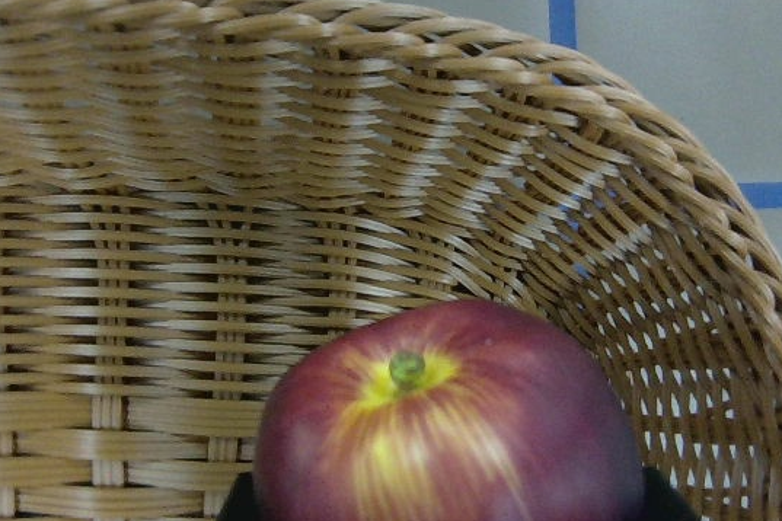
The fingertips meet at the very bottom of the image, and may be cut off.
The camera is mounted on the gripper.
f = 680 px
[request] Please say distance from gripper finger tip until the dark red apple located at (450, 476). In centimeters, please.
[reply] The gap from the gripper tips to the dark red apple located at (450, 476) is around 4.6 centimeters.
